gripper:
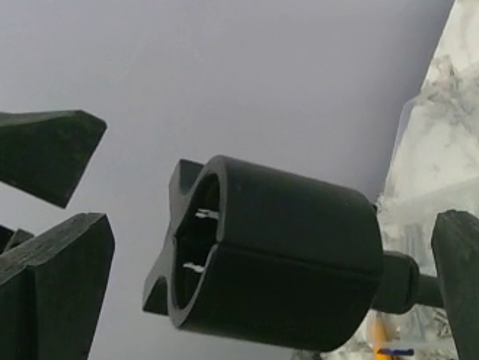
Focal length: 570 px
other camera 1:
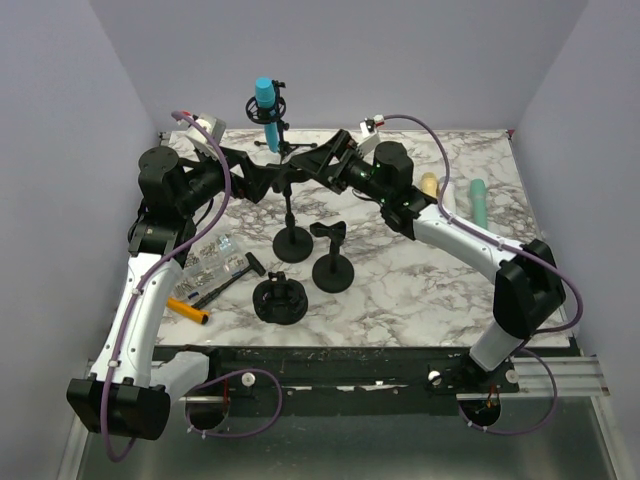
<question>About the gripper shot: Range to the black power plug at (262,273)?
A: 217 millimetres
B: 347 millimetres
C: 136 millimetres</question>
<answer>C</answer>
